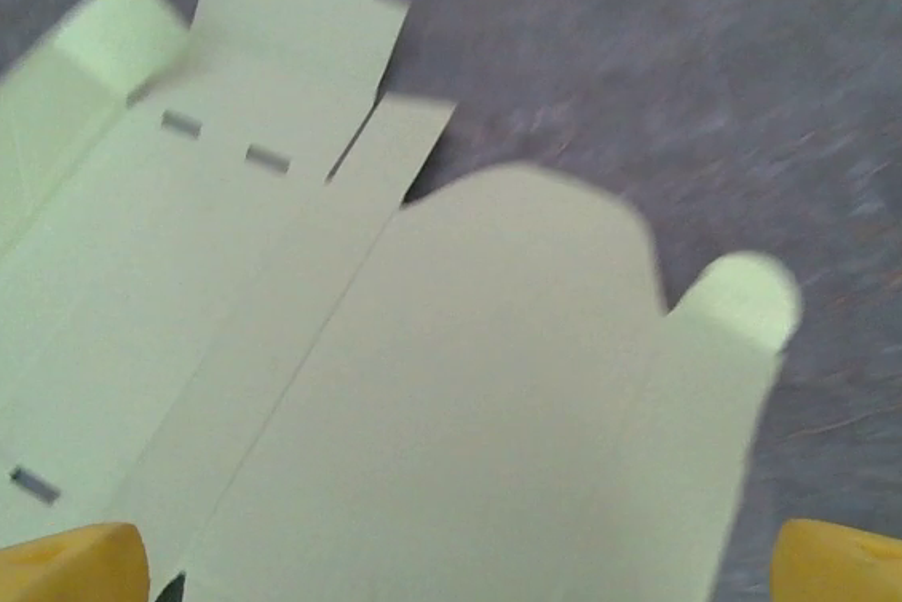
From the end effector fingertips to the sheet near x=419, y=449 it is eleven centimetres.
